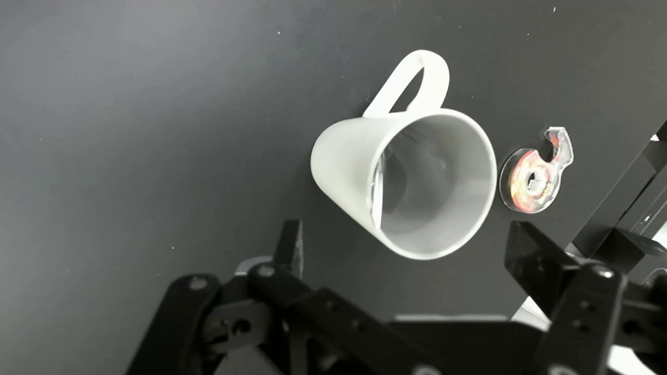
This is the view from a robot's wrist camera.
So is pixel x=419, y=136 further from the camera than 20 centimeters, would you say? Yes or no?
Yes
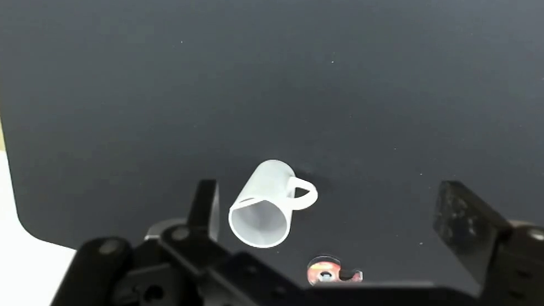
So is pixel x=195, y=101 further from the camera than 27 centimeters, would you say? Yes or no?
Yes
